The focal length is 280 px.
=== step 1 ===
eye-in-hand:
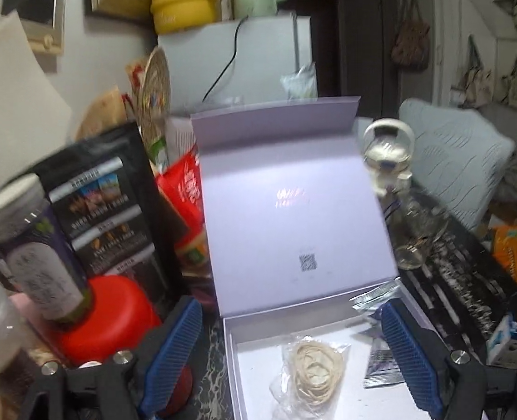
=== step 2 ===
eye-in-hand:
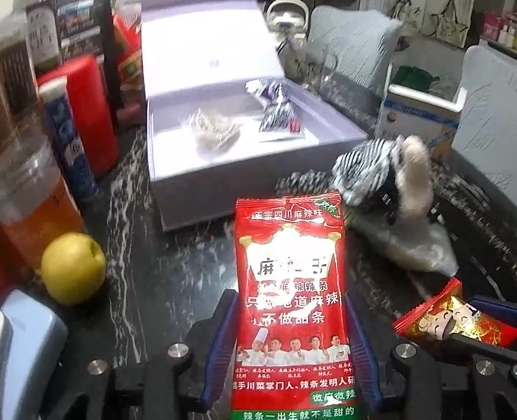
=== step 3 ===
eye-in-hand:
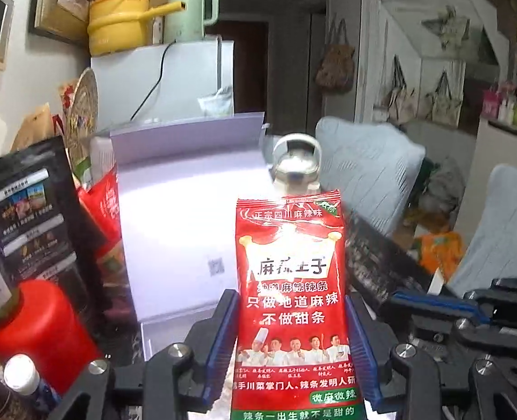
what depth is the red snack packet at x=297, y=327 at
Roughly 107 mm.
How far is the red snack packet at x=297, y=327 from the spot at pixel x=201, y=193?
Roughly 296 mm.
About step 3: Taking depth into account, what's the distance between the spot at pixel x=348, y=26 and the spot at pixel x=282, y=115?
Roughly 1781 mm.
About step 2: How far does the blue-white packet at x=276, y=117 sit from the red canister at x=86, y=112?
Roughly 251 mm.
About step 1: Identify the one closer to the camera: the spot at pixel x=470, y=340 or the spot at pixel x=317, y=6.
The spot at pixel x=470, y=340.
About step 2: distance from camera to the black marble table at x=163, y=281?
Roughly 215 mm.
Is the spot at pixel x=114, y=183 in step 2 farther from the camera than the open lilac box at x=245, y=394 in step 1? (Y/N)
Y.
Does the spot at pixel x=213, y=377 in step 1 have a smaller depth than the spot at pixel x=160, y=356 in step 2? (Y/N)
N.
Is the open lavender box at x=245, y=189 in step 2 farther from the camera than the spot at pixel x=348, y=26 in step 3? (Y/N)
N.
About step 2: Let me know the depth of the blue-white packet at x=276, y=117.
Roughly 371 mm.
